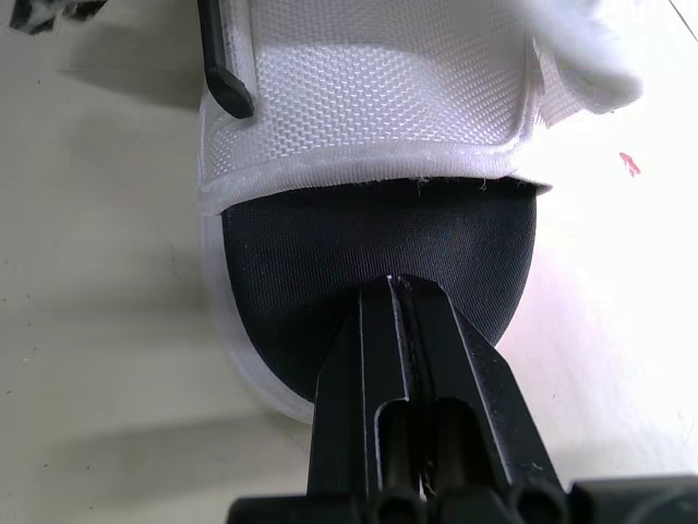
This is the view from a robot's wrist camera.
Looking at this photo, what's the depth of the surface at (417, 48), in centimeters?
9.0 cm.
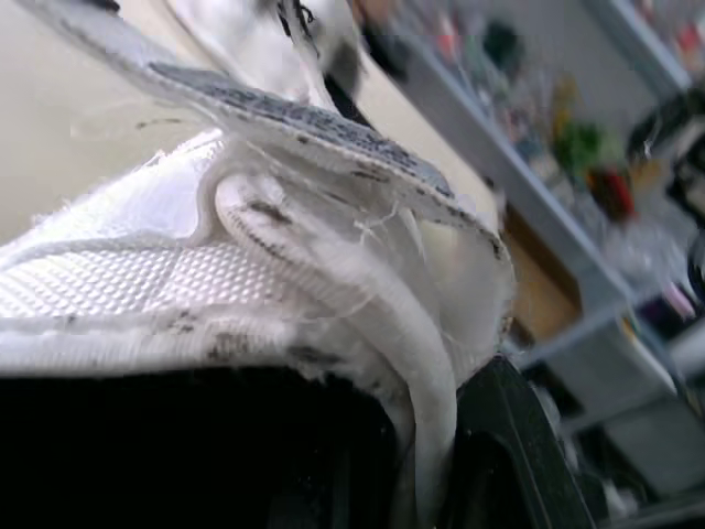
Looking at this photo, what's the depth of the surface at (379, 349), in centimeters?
5.7 cm.
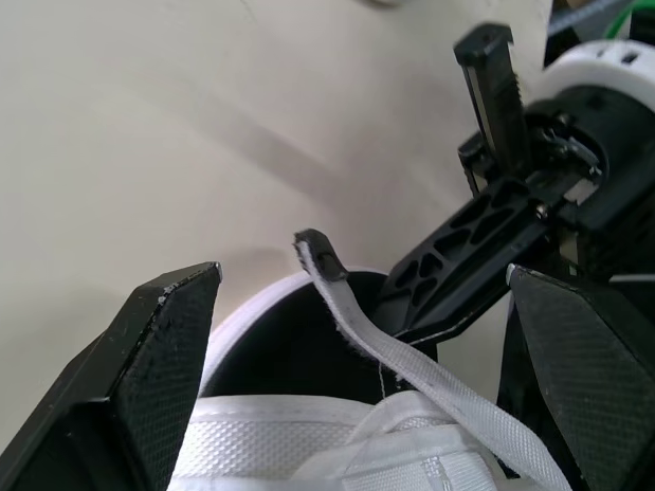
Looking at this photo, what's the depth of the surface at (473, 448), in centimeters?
12.3 cm.
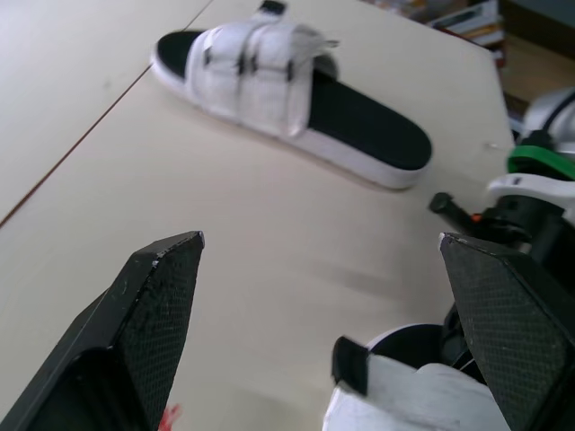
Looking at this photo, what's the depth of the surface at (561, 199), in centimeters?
19.3 cm.
